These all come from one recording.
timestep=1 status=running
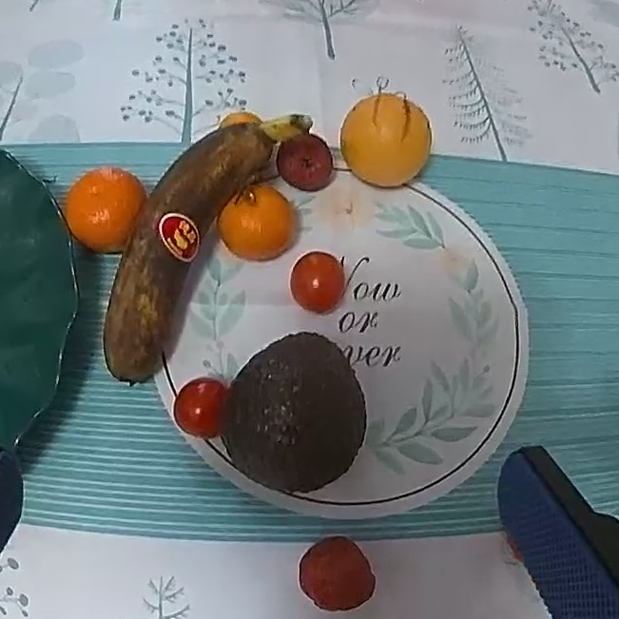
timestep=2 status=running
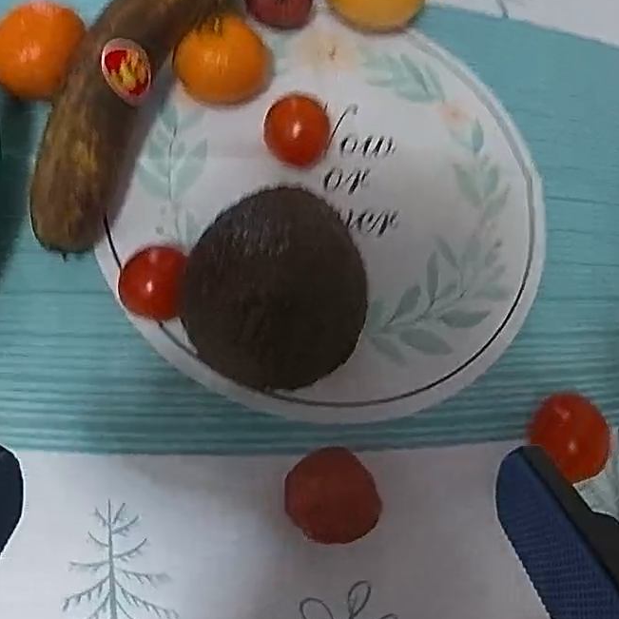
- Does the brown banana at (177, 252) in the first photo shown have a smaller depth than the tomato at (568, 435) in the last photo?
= no
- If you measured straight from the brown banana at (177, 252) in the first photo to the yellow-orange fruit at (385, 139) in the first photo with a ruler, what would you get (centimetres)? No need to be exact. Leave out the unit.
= 13
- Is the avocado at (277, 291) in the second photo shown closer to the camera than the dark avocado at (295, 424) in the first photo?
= yes
